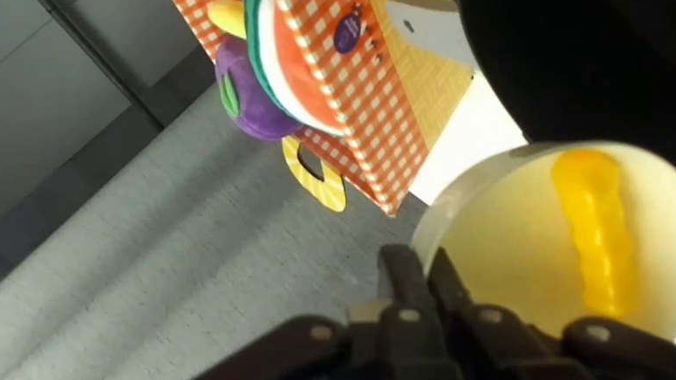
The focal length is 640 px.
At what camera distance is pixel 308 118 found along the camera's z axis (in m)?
0.354

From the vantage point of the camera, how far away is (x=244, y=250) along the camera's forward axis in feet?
4.634

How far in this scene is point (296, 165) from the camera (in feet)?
1.610

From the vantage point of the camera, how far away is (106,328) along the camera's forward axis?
142.5 centimetres

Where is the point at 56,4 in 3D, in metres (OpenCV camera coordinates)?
(-1.063, -0.700, 2.363)

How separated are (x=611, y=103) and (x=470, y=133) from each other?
24.7 cm

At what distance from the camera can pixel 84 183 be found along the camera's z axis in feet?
9.272

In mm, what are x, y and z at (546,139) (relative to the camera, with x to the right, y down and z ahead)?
(71, -17, 227)

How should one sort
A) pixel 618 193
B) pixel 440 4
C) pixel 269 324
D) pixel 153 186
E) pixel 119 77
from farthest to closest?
pixel 119 77, pixel 153 186, pixel 269 324, pixel 440 4, pixel 618 193

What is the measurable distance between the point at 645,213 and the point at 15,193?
286.5 cm

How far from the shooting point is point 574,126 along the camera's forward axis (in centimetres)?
22.8

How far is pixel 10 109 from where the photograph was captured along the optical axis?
2.452 meters

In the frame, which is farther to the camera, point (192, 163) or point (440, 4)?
point (192, 163)

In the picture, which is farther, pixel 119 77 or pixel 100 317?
pixel 119 77

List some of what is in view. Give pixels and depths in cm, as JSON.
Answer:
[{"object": "yellow strip", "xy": [598, 239], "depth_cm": 18.1}, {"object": "tilted white bowl", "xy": [507, 239], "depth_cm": 18.4}, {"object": "black pot", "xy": [576, 38], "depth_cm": 23.1}]

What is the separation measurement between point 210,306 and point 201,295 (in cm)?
3.9

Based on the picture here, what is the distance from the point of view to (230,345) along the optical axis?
4.266ft

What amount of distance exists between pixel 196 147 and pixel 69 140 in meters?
1.337
